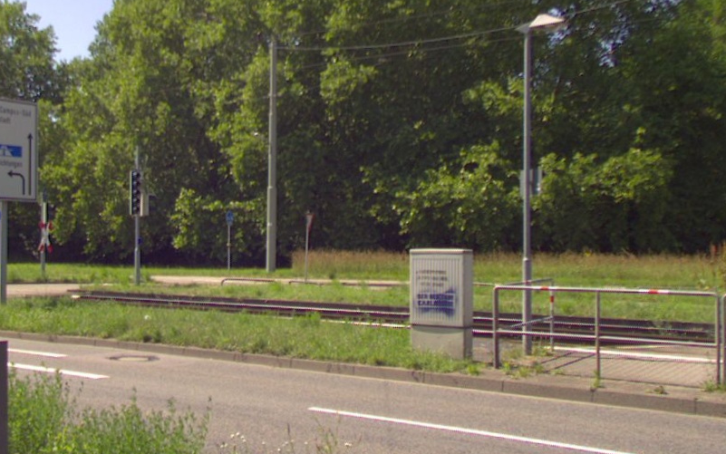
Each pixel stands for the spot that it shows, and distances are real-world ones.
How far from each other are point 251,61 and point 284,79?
4484 mm

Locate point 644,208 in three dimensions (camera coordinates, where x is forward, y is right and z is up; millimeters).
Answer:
(45565, 12754, 822)

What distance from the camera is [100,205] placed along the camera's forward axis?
180ft

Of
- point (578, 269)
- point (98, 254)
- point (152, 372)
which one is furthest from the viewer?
point (98, 254)

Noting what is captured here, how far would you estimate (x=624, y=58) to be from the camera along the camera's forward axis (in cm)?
4919

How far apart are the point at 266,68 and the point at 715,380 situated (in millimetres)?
37681

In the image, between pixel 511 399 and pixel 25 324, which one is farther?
pixel 25 324

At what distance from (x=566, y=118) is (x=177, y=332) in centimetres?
3838

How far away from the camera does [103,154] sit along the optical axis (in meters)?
51.2

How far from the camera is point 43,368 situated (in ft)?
38.0

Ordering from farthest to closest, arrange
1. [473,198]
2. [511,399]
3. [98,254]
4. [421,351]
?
1. [98,254]
2. [473,198]
3. [421,351]
4. [511,399]

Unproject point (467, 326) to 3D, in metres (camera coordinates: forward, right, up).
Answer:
(12.10, 1.28, -1.25)

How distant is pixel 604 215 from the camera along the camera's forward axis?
45.9m

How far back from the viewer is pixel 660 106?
49.0 m

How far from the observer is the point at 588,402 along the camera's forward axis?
34.6 ft

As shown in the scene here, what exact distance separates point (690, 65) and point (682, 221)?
8.04 m

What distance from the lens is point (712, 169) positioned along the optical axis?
49891 millimetres

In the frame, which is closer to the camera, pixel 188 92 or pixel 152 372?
pixel 152 372

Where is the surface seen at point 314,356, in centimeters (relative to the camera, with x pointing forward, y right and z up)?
(1268, -68, -175)

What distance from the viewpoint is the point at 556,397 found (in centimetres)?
1074

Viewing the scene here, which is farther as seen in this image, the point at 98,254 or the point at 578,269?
the point at 98,254

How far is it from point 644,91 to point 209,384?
42.1m

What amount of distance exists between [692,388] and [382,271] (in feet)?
94.9
